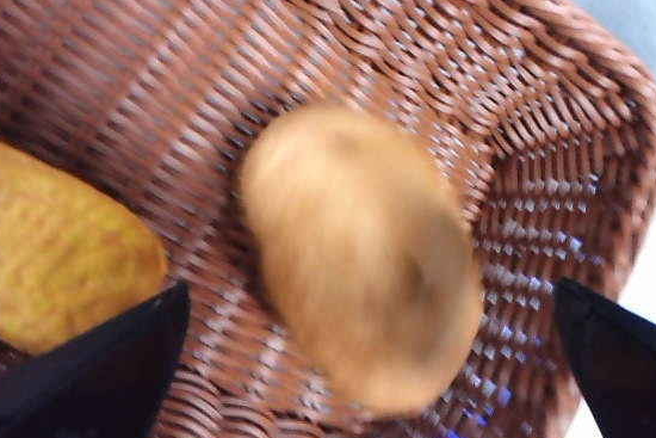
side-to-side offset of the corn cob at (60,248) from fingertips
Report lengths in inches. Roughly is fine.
4 in to the left

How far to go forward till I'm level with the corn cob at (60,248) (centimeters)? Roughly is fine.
3 cm

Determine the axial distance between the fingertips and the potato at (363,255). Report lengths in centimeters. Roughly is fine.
5 cm

